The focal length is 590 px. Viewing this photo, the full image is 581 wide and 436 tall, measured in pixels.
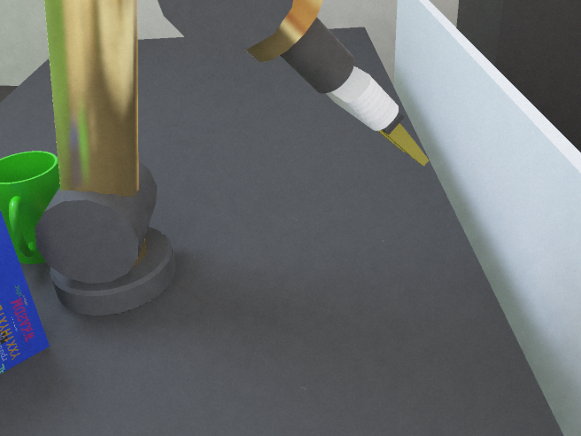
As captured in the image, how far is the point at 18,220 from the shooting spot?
667mm

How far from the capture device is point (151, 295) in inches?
25.85

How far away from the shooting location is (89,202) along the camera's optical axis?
0.578m

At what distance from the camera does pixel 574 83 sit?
7.005ft

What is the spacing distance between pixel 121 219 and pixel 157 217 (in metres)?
0.224

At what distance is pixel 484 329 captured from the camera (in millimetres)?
599

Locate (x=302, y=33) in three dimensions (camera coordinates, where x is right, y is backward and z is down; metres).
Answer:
(0.010, -0.473, -0.150)

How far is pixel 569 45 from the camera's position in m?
2.059

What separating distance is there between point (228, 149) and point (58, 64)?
0.471m

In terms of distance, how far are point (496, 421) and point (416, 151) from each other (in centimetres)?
26.1

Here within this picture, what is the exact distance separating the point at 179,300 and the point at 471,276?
1.093ft

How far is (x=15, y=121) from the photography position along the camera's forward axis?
3.736ft

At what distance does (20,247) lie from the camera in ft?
2.229

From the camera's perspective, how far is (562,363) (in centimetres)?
68.8

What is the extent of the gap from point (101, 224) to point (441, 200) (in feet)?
1.502

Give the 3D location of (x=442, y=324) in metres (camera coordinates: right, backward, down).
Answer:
(0.157, -0.608, 0.110)

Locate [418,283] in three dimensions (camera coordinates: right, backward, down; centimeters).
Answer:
(14.5, -66.6, 7.4)
